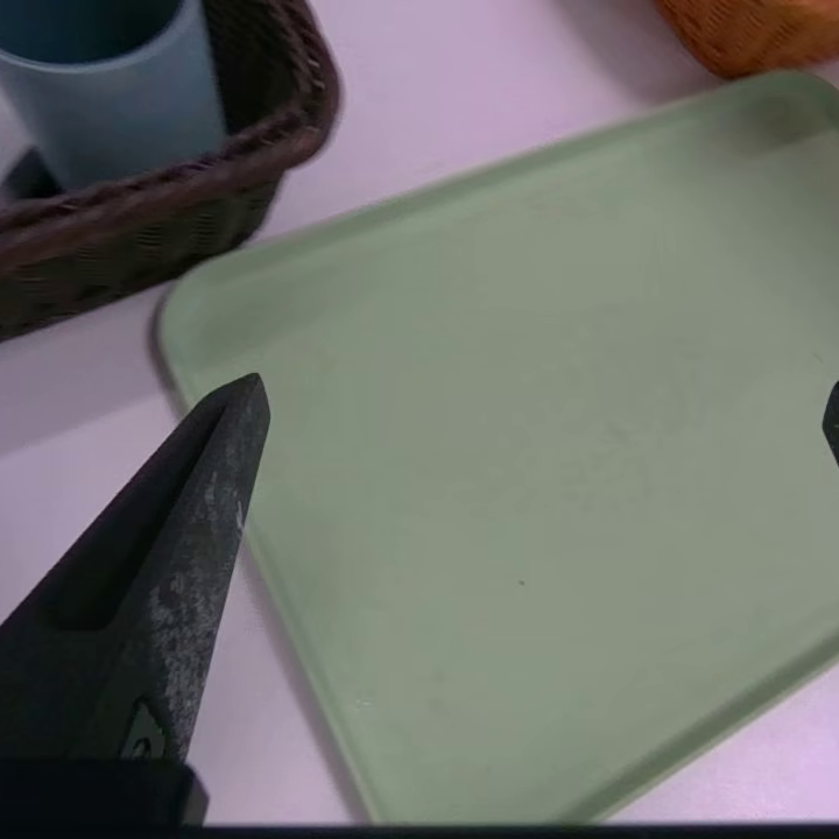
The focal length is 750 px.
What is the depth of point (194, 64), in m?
0.247
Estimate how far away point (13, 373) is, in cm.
30.6
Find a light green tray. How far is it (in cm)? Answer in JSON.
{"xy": [627, 409], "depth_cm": 33.6}
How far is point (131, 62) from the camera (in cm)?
22.5
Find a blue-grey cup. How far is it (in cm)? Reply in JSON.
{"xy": [104, 98], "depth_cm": 23.2}
